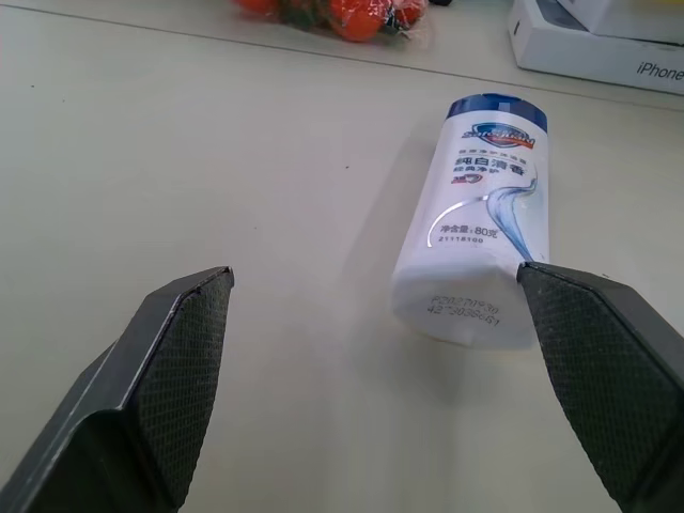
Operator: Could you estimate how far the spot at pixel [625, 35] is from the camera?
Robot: About 30.6 cm.
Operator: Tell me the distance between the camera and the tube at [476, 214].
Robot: About 13.7 cm.
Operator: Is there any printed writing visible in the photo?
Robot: Yes, there is printed writing visible.
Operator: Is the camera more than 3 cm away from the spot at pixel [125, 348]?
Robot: Yes.
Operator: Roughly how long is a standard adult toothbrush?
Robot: A standard adult toothbrush is roughly 19 centimetres long.
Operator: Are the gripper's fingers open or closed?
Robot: Open, with a gap between them.
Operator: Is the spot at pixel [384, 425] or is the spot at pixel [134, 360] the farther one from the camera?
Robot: The spot at pixel [384, 425].
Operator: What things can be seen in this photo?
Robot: There is a white container with a blue top, a clear plastic bag of round red items, white boxes and two black gripper fingers on a pale surface.
